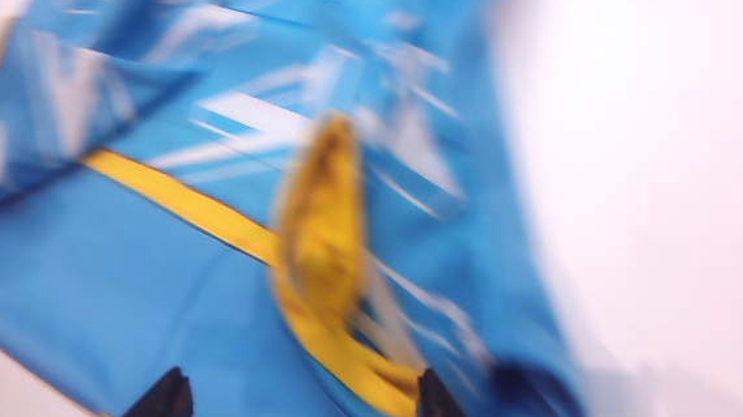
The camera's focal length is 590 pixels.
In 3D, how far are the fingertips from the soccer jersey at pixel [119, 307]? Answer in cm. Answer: 25.8
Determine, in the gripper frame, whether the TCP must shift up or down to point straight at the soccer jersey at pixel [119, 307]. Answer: down
